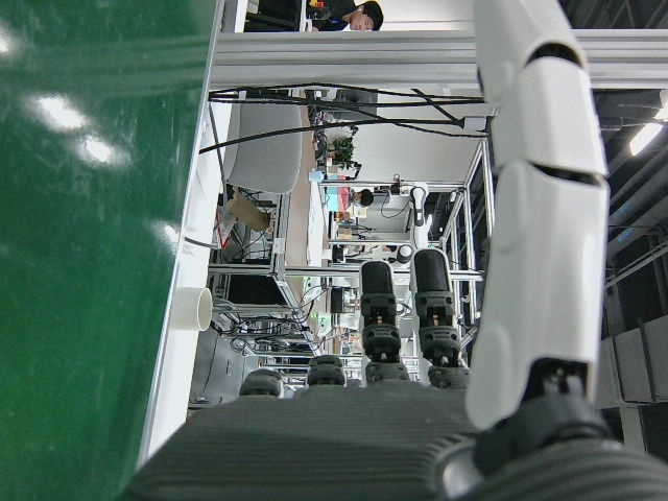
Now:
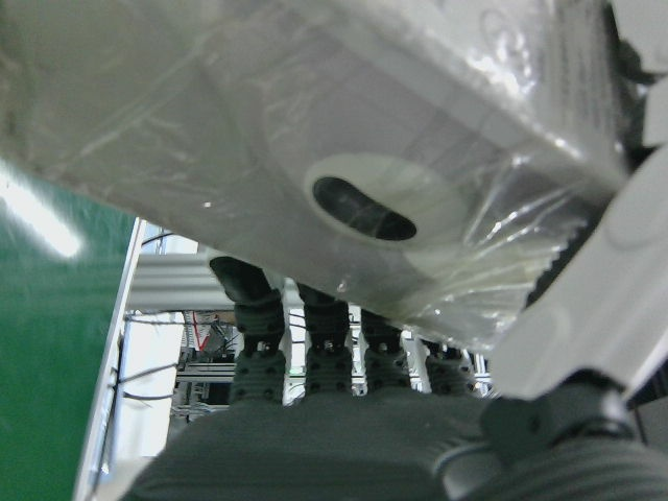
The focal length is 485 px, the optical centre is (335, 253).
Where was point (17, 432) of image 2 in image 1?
[163, 42]
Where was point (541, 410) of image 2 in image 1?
on the gripper
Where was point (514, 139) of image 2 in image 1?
out of view
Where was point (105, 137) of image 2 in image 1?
out of view
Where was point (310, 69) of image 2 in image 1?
out of view
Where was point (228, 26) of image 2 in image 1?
out of view
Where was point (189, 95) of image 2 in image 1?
out of view
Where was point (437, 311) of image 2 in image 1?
out of view
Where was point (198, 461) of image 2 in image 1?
on the gripper
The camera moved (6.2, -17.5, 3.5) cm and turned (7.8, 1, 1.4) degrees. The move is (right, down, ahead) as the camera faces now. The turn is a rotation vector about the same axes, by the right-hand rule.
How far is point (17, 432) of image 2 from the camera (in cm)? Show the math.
Match in image 1: (163, 42)
Lens distortion: small
Corrected for the turn = (163, 42) rotated by (-7.8, -1, -1.4) degrees = (158, 120)
Shift in y = 120 − 432 = -312 px
Pixels from centre = 120 − 253 = -133 px
Depth = (focal length × move down − pixels from centre × move ahead) / shift = (485 × (-17.5) − (-133) × 3.5) / (-312) = (-8487.5 − (-465.5)) / (-312) = -8022 / (-312) = 25.7 cm
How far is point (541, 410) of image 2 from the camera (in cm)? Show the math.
Match in image 1: it moves with the camera, so can't triangulate
Estimated depth ≈ 7.2 cm
